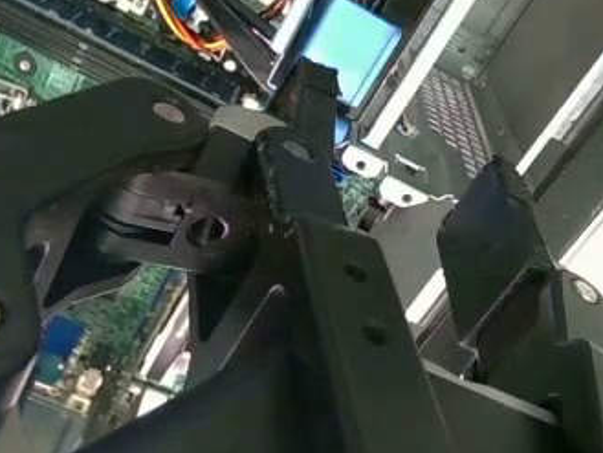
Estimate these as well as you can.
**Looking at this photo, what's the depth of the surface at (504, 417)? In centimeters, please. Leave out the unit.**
8.6

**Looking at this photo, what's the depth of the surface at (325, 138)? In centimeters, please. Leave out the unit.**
12.4

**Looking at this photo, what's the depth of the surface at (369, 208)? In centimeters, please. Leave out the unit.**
37.7

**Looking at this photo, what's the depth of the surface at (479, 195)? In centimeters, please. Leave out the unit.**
14.8

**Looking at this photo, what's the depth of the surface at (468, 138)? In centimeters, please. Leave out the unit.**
28.1

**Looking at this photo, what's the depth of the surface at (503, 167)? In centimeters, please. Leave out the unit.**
14.7

